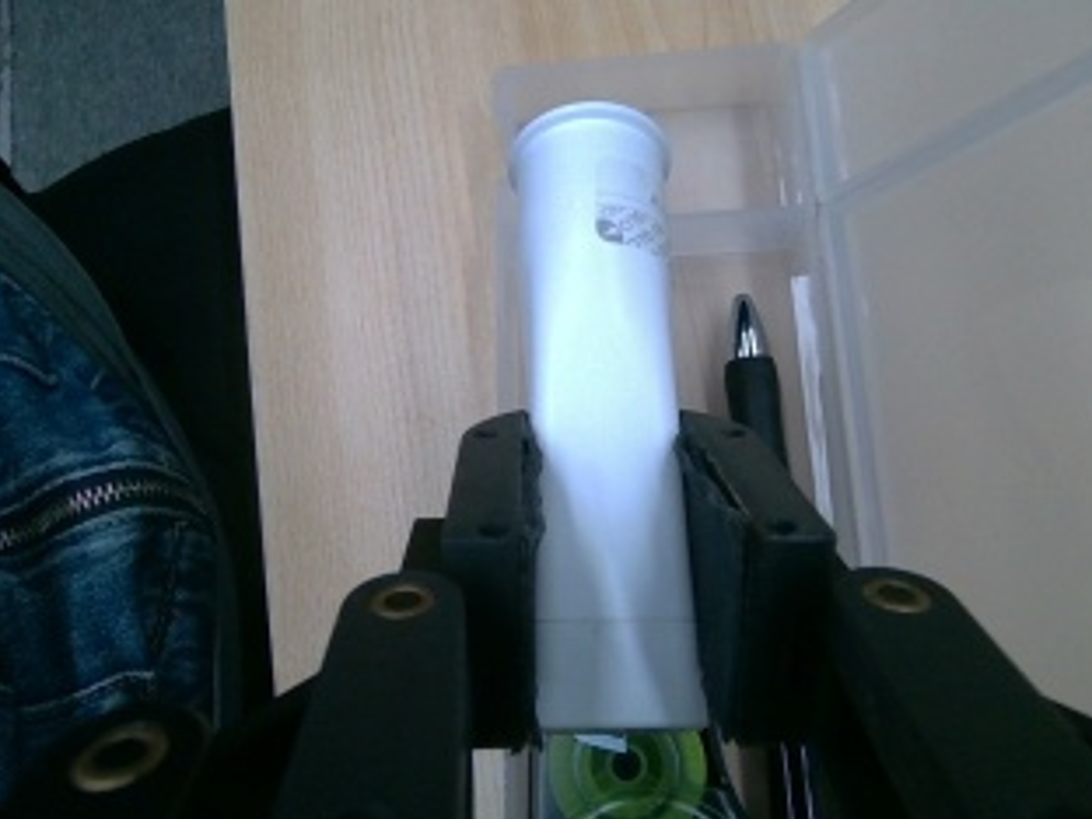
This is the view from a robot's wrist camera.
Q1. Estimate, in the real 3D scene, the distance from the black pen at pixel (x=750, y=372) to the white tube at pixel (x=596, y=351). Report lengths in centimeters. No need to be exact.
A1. 8

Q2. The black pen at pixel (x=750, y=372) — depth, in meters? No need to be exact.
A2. 0.17

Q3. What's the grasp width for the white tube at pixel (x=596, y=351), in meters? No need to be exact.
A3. 0.02

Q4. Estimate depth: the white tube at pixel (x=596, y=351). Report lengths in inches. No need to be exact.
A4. 4

